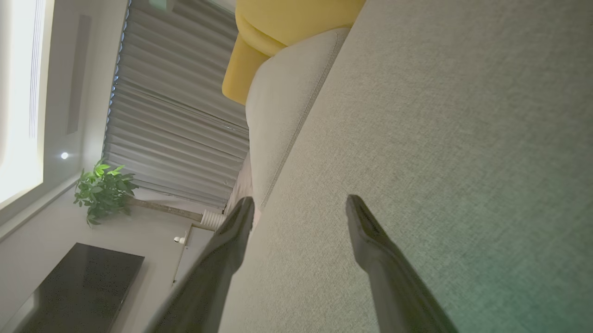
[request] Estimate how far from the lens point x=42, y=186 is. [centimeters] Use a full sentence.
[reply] The camera is separated from point x=42, y=186 by 278.7 cm.
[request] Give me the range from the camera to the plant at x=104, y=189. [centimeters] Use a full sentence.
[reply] From the viewpoint of this photo, the plant at x=104, y=189 is 284.7 cm away.
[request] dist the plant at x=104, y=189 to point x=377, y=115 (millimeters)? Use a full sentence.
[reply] A string stretched from the plant at x=104, y=189 to point x=377, y=115 would measure 3651 mm.
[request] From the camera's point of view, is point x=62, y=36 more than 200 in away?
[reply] no
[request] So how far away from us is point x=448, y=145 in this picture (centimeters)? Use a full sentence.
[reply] The z-distance from the camera to point x=448, y=145 is 13.5 cm.
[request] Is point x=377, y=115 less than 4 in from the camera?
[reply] no
